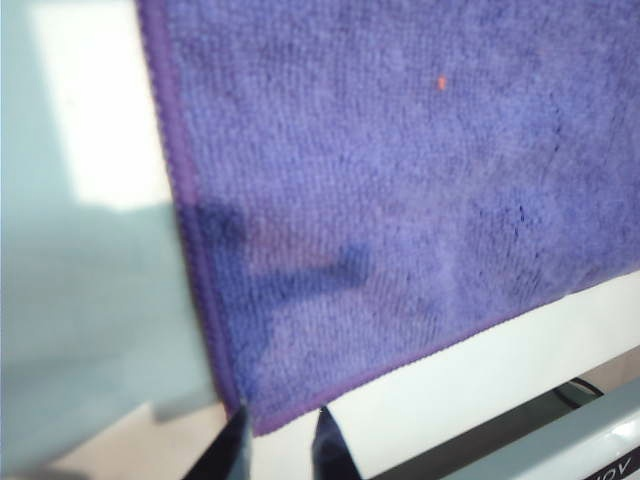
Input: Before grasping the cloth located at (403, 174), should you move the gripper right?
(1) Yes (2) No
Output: 1
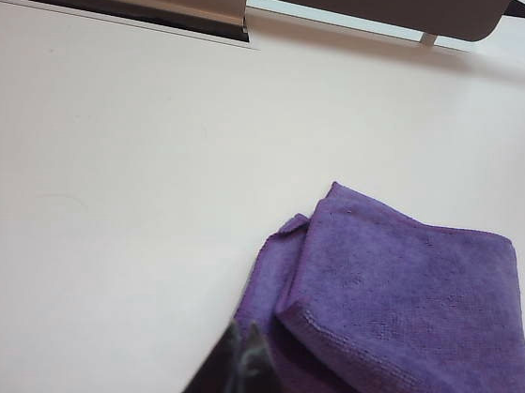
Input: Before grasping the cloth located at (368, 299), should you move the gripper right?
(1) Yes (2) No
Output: 1
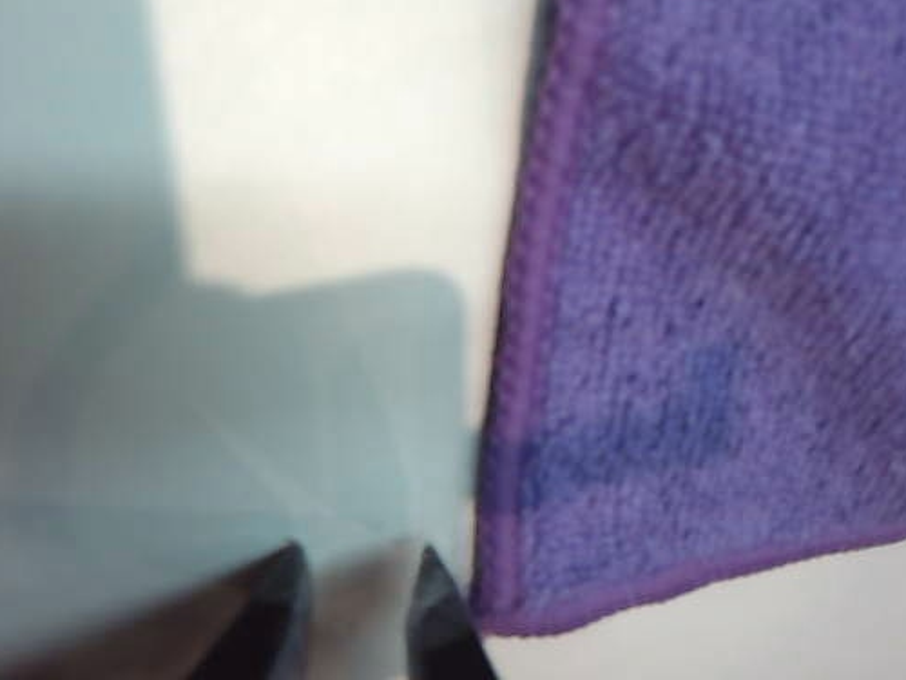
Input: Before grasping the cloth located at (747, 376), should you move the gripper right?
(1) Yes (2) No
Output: 1
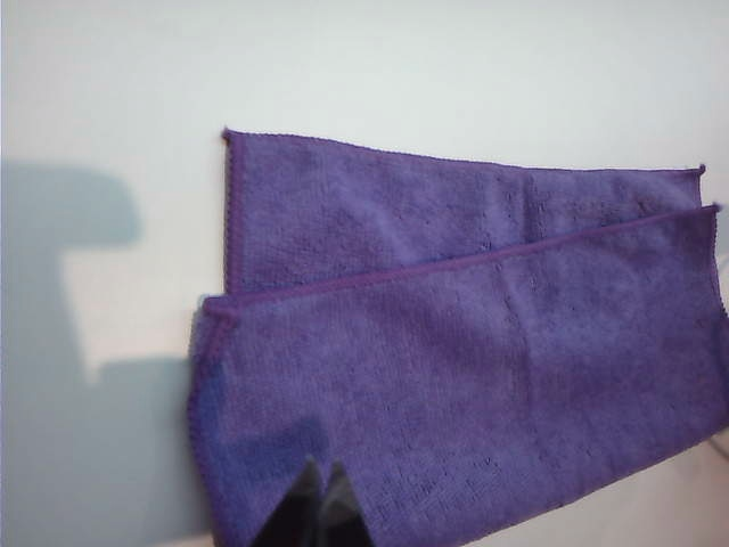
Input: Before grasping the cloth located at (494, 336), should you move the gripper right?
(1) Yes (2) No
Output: 1
